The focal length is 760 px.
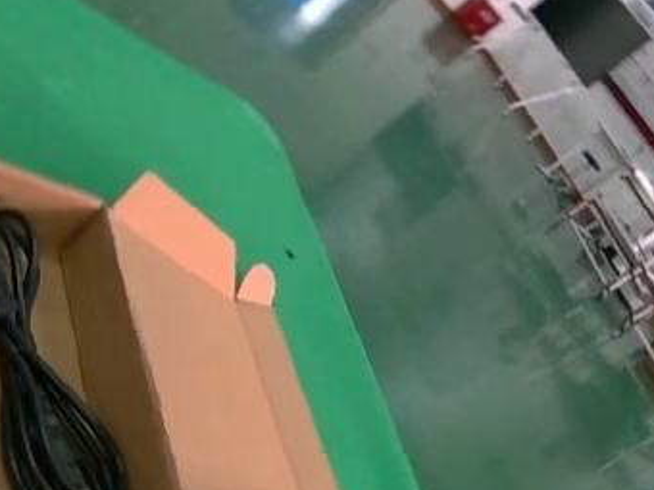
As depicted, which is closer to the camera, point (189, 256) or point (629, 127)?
point (189, 256)

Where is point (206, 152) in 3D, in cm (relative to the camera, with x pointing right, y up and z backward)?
(-12.0, 9.3, -81.2)

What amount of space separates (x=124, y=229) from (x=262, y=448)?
18.8 centimetres

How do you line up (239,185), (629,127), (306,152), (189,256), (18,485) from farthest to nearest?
1. (629,127)
2. (306,152)
3. (239,185)
4. (189,256)
5. (18,485)

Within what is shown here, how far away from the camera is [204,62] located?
299.1cm

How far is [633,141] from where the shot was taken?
18.371 ft

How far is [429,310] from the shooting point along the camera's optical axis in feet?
9.63

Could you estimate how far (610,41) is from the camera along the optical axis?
586.1 centimetres

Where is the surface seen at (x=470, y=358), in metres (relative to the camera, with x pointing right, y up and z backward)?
(0.565, -0.448, -2.914)

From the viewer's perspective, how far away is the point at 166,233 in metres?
0.60

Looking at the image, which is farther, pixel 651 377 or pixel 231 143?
pixel 651 377

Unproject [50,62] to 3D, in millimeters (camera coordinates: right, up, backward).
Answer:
(-235, 157, -706)

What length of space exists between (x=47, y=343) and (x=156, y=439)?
0.351 ft

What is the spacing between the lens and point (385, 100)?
4.25m

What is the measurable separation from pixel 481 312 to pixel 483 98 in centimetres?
304.1

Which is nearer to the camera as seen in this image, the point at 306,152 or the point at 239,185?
the point at 239,185

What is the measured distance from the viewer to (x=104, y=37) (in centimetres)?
80.4

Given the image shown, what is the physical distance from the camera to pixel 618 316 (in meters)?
4.98

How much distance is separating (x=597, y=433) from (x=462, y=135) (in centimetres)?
224.1

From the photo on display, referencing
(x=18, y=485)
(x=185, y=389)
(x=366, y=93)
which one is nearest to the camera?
(x=18, y=485)

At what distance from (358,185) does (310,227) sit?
2376 mm

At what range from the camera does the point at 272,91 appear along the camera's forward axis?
3.25 m

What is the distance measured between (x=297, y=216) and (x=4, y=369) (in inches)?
17.91
